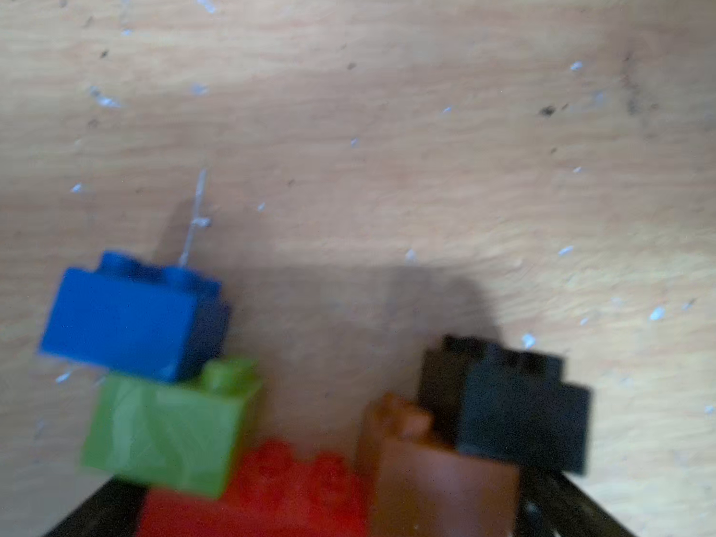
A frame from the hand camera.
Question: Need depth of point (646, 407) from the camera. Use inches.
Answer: 4.5 in

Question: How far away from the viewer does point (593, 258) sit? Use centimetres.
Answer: 11.8 cm

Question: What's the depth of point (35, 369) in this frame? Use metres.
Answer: 0.089 m

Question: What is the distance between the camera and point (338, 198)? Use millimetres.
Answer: 108 mm

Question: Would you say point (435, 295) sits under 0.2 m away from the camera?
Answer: yes

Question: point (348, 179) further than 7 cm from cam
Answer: yes

